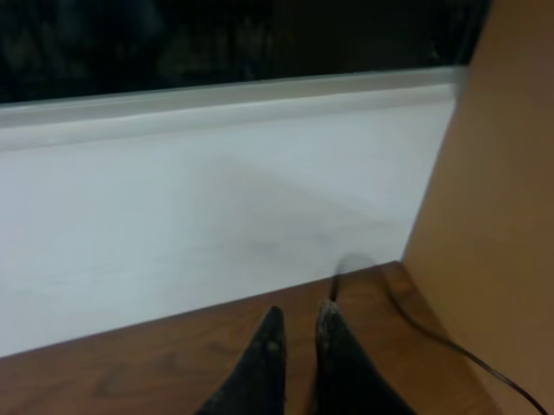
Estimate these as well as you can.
What is the depth value of the point at (311, 232) (m)? Answer in a sentence. The camera is 0.609 metres from the point at (311, 232).
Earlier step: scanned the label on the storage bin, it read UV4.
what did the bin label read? UV4
Judging from the image, how far is the point at (468, 88) from the white wall strip seen at (159, 208) (m)? Tell me briefly. roughly 0.441 metres
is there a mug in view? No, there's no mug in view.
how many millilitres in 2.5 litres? 2500 mL
how far the point at (349, 120) from the point at (374, 225)
Give it in m. Tell me briefly. Just about 0.230 metres.
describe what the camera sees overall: A brown wood-grain surface meets a white wall, with a pale ledge and a dark, glassy-looking area above it. A tan panel stands on the right, and a black cable curves across the brown surface. The dark gripper fingers show at the bottom edge.
Depth to the white wall strip seen at (159, 208), please. Give it in m. Tell me briefly. Close to 0.485 metres.
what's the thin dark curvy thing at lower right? a black cable
